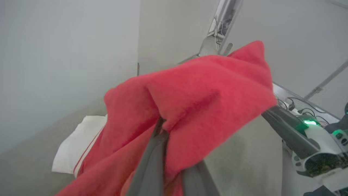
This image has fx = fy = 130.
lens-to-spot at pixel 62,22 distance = 28 cm
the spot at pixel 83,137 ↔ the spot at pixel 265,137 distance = 48 cm
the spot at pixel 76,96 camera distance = 41 cm
